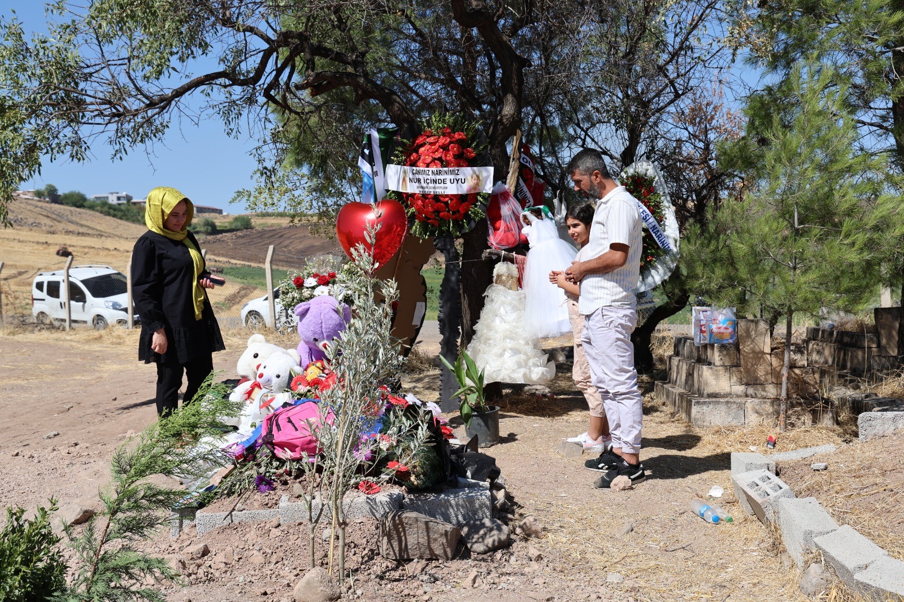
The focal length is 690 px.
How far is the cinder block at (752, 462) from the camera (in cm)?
423.8
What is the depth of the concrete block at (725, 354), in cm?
621.9
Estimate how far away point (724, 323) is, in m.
6.207
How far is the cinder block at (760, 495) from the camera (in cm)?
380.3
